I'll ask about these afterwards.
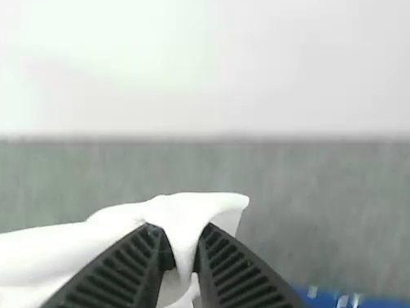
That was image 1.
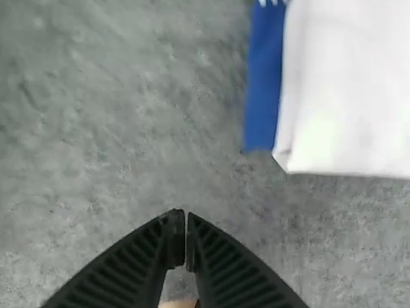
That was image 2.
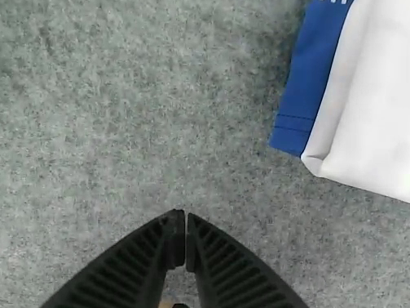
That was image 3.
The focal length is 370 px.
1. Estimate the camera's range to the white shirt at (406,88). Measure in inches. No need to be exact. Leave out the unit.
6
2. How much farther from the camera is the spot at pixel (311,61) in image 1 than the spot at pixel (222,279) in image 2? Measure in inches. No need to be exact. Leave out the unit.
13
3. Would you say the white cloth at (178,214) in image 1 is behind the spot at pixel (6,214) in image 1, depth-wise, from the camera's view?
no
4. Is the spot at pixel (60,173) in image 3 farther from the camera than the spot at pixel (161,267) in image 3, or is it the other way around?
spot at pixel (60,173) in image 3
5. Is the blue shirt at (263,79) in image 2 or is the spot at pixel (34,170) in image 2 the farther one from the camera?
spot at pixel (34,170) in image 2
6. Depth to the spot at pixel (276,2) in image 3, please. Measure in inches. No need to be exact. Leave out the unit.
8
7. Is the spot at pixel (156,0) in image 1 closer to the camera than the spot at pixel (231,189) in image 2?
no
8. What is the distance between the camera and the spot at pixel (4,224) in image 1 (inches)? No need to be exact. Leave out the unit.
17
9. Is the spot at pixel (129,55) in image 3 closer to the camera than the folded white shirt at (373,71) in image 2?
no
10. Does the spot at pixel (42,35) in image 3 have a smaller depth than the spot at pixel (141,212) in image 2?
yes
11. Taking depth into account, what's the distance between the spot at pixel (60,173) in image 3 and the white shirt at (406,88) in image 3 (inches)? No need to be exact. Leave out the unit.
8
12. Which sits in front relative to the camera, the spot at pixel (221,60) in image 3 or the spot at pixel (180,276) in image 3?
spot at pixel (221,60) in image 3
